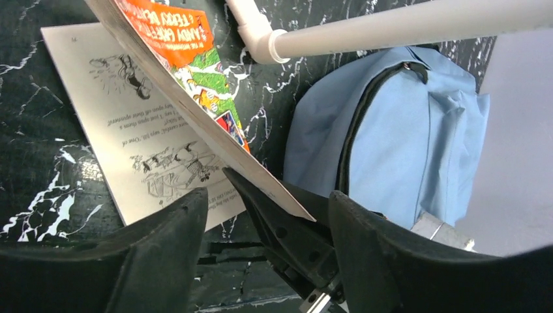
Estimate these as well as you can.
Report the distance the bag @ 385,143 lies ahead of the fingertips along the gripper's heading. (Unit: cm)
Roughly 16.4 cm
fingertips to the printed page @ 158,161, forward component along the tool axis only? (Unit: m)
Roughly 0.100 m
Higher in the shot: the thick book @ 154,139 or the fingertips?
The thick book @ 154,139
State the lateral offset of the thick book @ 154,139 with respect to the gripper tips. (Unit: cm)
Left 11.4 cm
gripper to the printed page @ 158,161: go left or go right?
Left
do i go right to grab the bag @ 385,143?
Yes
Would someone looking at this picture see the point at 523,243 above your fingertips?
No
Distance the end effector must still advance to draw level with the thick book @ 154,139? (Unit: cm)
Roughly 11.2 cm
